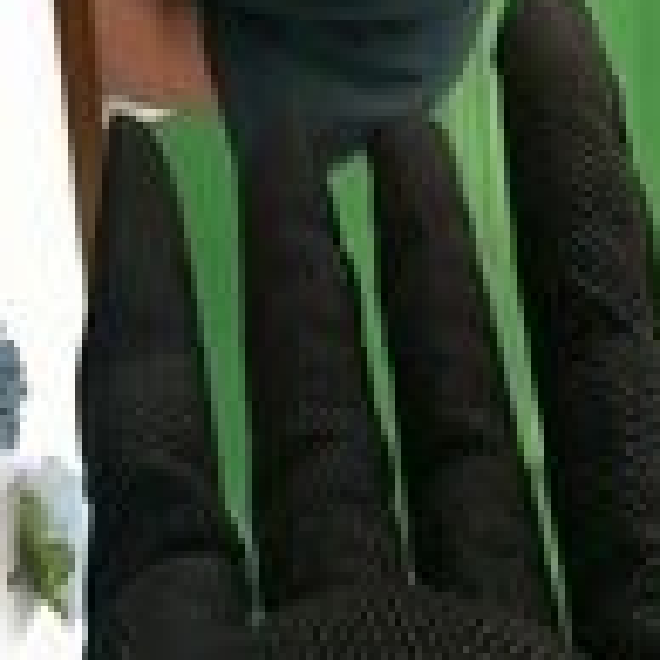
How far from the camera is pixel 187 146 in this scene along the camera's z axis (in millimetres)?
1461

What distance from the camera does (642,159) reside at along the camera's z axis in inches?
55.12

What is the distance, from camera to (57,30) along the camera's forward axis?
43.8 centimetres

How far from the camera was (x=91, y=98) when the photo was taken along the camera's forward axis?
48.2 centimetres

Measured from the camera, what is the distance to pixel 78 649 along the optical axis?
0.421 metres
